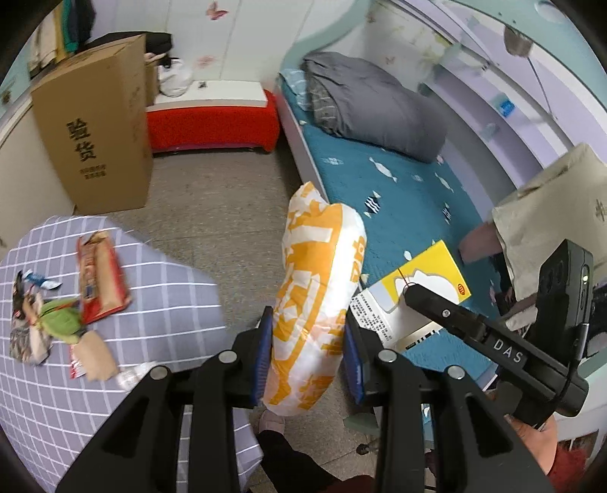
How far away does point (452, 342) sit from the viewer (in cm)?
70.3

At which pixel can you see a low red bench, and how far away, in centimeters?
(213,121), 106.1 centimeters

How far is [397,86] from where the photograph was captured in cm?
107.3

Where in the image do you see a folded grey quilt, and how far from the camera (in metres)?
(372, 110), 0.931 metres

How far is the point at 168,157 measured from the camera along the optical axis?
3.895 ft

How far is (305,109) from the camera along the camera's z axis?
1.072 metres

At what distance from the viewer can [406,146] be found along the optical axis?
112.4 cm

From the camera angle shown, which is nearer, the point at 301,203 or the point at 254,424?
the point at 301,203

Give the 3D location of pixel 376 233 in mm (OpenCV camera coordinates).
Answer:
(260, -72, 825)

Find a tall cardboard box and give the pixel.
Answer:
[95, 125]

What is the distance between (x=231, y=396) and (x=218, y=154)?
4.988 ft

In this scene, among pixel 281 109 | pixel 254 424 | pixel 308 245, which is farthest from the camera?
pixel 281 109

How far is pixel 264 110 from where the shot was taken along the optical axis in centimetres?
112.0

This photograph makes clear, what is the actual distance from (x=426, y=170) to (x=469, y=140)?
521 mm

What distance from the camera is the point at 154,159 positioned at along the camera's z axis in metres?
1.147

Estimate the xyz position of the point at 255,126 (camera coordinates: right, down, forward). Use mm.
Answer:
(-288, -735, 1188)

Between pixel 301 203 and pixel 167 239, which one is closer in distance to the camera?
pixel 301 203

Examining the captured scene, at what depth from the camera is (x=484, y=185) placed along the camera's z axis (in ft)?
3.961

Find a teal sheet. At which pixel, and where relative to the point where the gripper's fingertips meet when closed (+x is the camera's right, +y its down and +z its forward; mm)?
(410,205), offset (487, -258, 860)

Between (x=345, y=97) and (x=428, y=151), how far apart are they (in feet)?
2.087

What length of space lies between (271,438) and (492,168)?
1909 mm

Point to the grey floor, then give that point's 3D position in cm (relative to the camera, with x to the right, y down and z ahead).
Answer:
(224, 212), at (-41.9, -21.0, 114.9)
